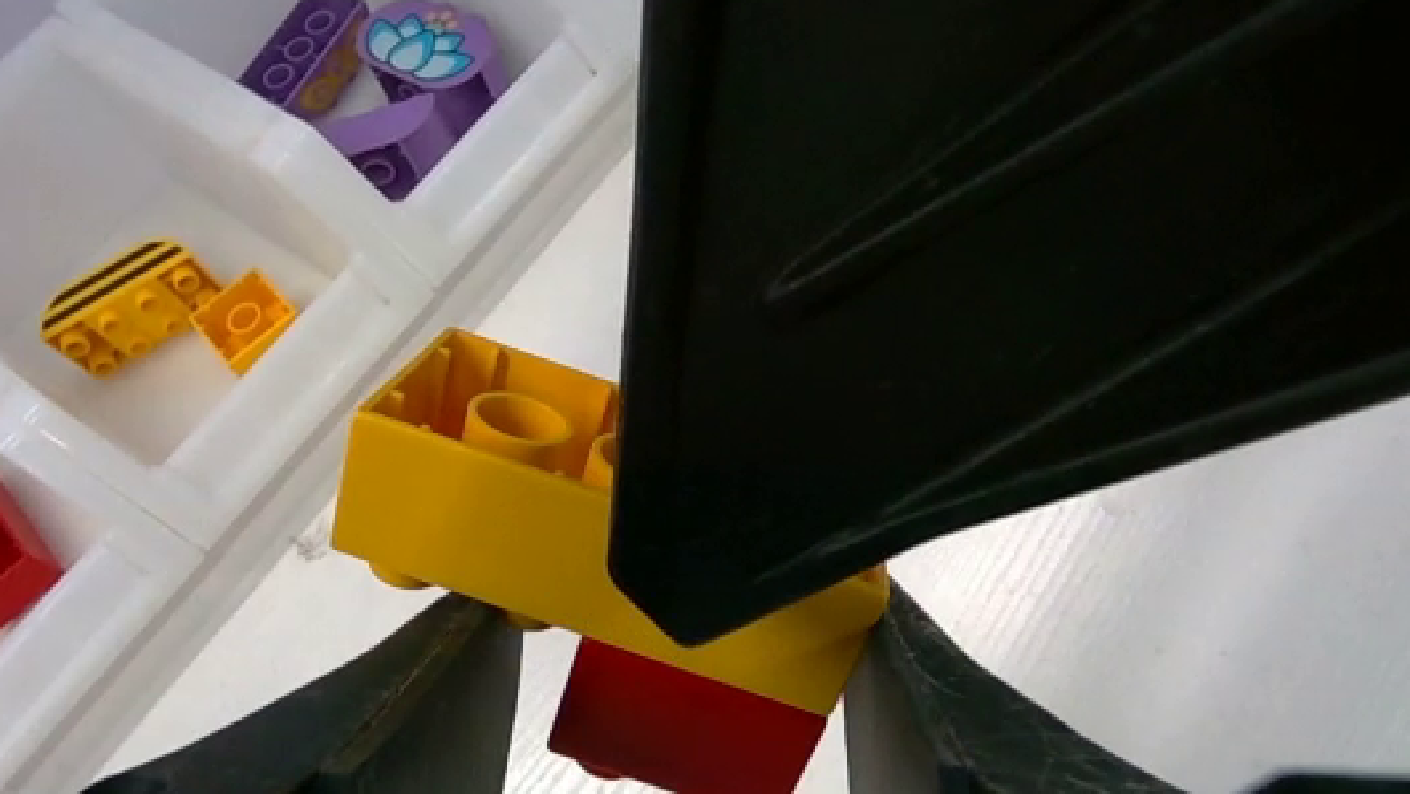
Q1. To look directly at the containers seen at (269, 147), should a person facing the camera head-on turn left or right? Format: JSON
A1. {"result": "right"}

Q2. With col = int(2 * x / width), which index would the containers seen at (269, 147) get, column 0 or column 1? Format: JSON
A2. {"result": "column 0"}

